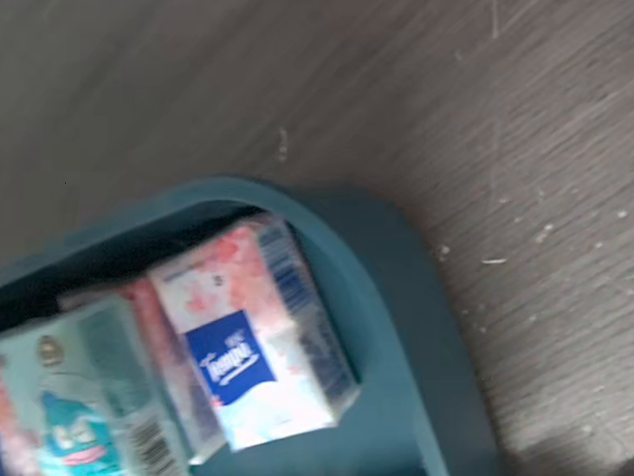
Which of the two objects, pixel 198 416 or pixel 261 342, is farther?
pixel 198 416

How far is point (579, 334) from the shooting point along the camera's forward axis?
18.1 centimetres

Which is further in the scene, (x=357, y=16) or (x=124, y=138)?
(x=124, y=138)

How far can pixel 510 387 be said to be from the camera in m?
0.200

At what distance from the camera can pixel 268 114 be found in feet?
0.747

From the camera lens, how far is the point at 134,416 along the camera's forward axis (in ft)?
0.735

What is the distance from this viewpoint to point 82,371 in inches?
8.58

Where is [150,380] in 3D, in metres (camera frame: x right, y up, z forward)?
(-0.059, -0.049, 0.232)

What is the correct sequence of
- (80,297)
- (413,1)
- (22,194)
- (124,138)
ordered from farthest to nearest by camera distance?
(22,194), (124,138), (80,297), (413,1)

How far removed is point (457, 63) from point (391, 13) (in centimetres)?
2.8

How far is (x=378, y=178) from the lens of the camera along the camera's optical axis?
0.682ft

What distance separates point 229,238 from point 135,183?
0.286 ft

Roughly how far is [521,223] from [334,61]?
84 millimetres

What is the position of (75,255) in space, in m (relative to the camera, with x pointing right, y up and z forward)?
(-0.076, -0.005, 0.207)

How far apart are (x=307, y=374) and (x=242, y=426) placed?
1.39 inches

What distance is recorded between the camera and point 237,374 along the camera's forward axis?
219 millimetres

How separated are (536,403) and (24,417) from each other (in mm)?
189

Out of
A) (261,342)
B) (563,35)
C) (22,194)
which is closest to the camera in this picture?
(563,35)

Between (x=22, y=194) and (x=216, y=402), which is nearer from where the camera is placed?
(x=216, y=402)

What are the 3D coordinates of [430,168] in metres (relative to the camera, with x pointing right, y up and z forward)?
(0.040, 0.022, 0.196)

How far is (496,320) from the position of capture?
196 millimetres

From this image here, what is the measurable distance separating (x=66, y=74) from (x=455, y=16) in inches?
7.31

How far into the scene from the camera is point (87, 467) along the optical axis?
0.741 feet
